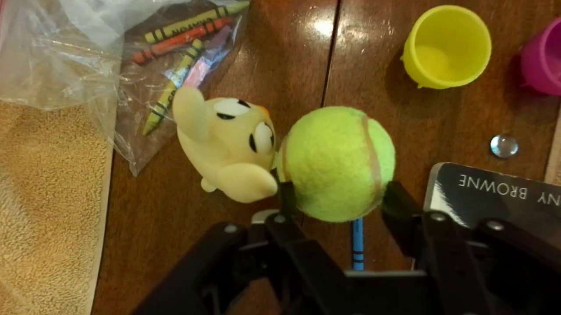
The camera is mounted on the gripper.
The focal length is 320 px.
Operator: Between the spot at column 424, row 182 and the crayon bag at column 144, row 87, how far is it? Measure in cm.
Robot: It comes to 23.1 cm.
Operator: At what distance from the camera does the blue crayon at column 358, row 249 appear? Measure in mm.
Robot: It's roughly 250 mm from the lens.
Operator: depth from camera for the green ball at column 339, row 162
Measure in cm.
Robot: About 14.7 cm.
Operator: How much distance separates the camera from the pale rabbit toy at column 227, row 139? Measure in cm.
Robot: Depth: 15.9 cm.
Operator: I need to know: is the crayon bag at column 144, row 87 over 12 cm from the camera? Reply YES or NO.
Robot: YES
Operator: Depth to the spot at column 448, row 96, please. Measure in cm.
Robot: It's 26.3 cm away.
